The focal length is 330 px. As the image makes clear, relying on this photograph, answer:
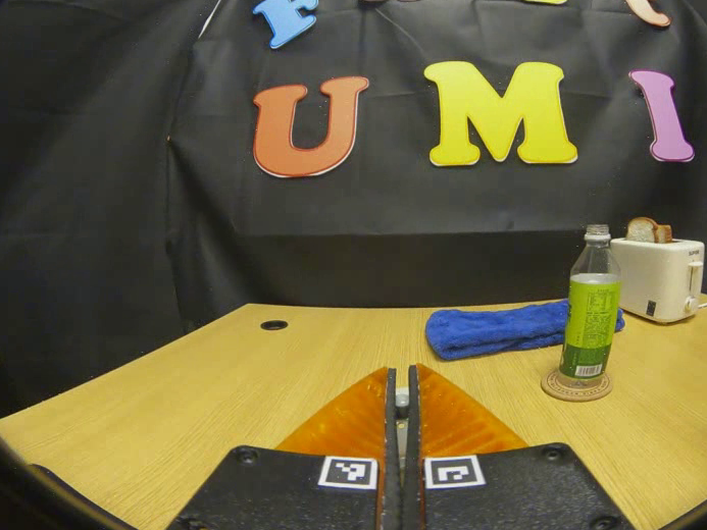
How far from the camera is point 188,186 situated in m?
0.808

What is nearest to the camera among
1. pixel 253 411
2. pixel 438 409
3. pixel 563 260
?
pixel 438 409

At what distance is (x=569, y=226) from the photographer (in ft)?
1.873

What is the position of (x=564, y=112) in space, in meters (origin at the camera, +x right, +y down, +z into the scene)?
(0.465, -0.382, 0.537)

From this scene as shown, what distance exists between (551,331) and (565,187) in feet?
1.234

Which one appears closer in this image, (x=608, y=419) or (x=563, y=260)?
(x=608, y=419)

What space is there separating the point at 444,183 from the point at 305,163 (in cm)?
32.9

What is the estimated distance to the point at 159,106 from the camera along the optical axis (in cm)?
72.0

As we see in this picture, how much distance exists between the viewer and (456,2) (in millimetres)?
573

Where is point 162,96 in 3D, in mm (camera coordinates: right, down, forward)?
(-592, -534, 718)

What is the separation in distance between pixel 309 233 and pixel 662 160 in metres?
0.865

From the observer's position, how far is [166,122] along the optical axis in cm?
75.6

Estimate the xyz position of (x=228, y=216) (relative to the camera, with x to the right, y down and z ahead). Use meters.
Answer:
(-0.325, -0.133, 0.786)

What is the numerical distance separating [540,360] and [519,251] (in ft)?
1.048

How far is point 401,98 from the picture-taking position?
65.4 cm

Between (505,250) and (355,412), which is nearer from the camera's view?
(355,412)

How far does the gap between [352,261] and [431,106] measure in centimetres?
43.7

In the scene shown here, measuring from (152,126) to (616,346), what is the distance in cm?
117.4

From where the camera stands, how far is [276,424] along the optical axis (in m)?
0.288

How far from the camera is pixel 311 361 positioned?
0.450 metres

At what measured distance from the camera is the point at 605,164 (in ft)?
1.711

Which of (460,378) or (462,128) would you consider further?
(462,128)

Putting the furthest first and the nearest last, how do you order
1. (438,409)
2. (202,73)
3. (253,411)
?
1. (202,73)
2. (253,411)
3. (438,409)
